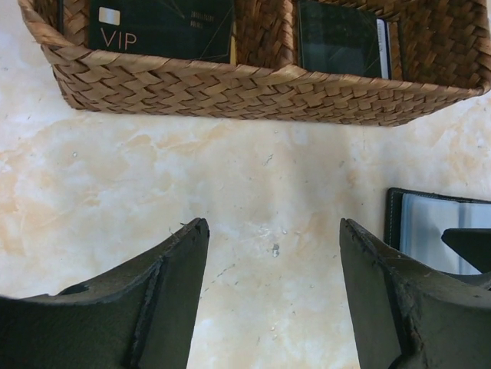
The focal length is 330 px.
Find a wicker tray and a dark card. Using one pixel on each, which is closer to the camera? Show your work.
Wicker tray: at (264, 88), depth ≈ 16.8 cm
Dark card: at (169, 28), depth ≈ 20.8 cm
Compare the depths: 16.8 < 20.8
Closer: wicker tray
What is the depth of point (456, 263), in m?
0.291
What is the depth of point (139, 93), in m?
0.164
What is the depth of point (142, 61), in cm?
13.5
